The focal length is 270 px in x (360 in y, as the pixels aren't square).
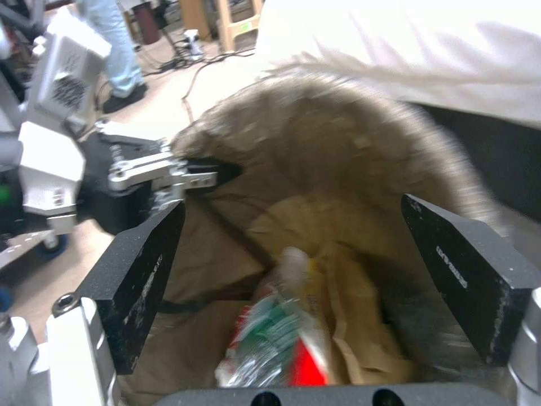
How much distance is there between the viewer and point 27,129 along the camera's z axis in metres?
0.173

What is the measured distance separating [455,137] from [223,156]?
0.520 m

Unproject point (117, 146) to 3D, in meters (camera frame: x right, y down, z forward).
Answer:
(-0.125, -0.034, 0.221)

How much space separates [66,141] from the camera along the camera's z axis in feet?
0.619

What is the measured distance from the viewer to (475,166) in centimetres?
53.8

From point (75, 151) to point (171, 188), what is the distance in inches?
2.69

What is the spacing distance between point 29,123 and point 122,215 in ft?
0.231

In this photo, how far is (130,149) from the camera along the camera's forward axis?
22.3cm

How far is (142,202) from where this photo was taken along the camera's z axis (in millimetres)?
218

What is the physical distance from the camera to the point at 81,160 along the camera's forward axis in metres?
0.193

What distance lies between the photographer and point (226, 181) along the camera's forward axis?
24.7 cm

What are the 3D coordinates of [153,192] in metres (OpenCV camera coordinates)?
(-0.097, -0.007, 0.223)

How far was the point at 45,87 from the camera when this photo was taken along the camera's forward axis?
0.175 meters

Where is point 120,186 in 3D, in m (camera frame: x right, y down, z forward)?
(-0.112, -0.009, 0.201)

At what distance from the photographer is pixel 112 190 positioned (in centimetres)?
20.0

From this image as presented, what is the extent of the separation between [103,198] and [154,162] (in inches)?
1.59
